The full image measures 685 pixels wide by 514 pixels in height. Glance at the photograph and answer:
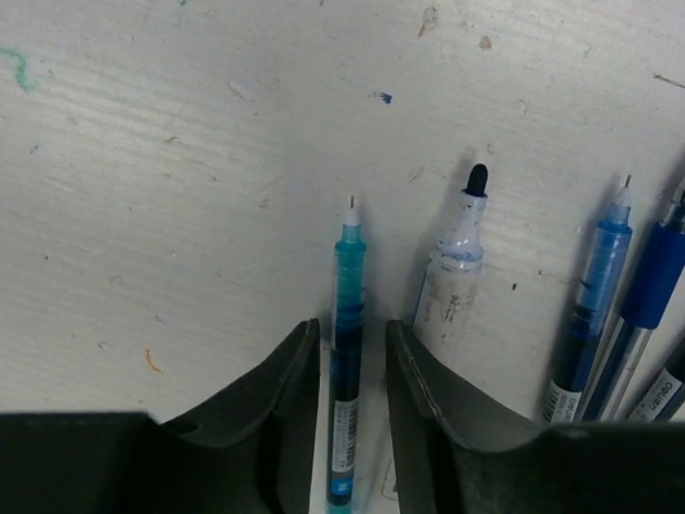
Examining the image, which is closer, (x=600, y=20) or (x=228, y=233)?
(x=600, y=20)

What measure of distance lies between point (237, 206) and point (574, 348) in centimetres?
10.6

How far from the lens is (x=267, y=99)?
13.0 cm

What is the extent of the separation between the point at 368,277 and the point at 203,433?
8.4 centimetres

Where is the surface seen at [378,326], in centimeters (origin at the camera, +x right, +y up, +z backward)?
(1.1, -2.1, -15.6)

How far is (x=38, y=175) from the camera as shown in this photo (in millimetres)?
141

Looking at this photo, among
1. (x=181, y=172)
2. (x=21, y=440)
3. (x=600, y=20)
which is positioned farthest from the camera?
(x=181, y=172)

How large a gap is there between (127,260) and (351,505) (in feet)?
0.382

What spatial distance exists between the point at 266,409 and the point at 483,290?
86mm

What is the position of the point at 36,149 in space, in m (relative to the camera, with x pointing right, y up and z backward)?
(-0.083, 0.029, -0.138)

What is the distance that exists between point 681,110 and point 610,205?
29 mm

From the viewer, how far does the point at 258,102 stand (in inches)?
5.13

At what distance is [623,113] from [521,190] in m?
0.032

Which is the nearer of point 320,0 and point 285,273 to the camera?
point 320,0

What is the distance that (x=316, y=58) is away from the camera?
0.125 metres

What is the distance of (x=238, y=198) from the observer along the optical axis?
0.141m

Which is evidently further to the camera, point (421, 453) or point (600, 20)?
point (600, 20)

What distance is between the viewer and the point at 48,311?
159 mm

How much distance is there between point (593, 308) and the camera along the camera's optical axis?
14.3cm

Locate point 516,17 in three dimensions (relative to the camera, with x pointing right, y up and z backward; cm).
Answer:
(4.1, 5.7, -11.9)

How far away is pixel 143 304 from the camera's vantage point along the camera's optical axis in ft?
0.513

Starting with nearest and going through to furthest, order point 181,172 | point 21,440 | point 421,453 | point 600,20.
point 21,440
point 421,453
point 600,20
point 181,172

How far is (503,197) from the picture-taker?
0.137 metres
